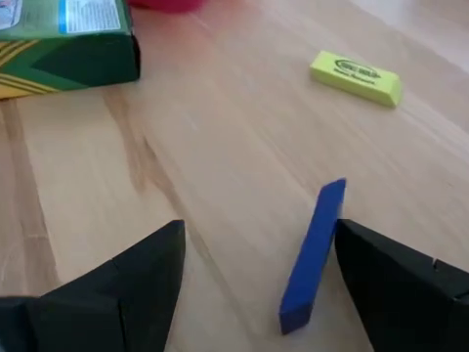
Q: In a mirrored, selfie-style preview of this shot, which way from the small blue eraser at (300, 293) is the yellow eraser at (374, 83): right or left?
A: Left
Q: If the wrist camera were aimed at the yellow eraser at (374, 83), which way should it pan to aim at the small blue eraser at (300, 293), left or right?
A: Left
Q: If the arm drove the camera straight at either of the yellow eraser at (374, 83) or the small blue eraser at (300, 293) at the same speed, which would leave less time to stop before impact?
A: The small blue eraser
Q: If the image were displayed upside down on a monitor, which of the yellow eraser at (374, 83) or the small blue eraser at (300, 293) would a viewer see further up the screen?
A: The small blue eraser
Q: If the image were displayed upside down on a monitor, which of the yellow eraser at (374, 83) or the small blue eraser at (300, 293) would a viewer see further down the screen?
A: The yellow eraser
